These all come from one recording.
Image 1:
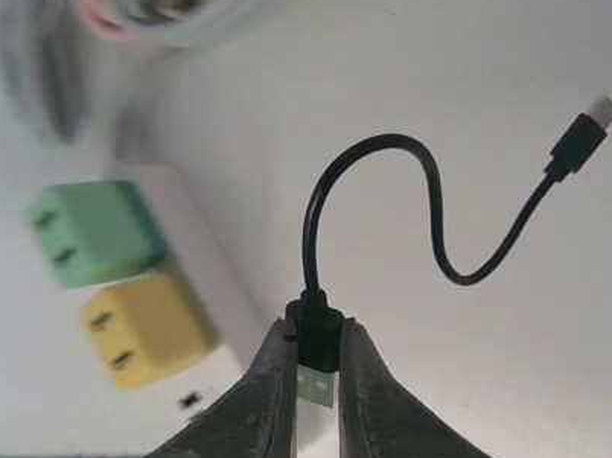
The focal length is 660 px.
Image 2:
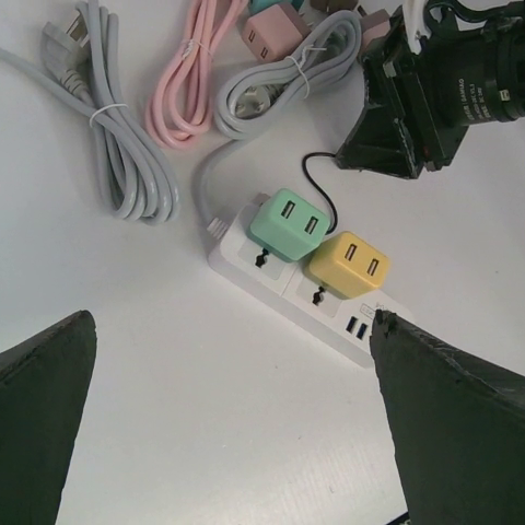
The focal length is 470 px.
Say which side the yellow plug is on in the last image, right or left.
right
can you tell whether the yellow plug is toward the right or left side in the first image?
left
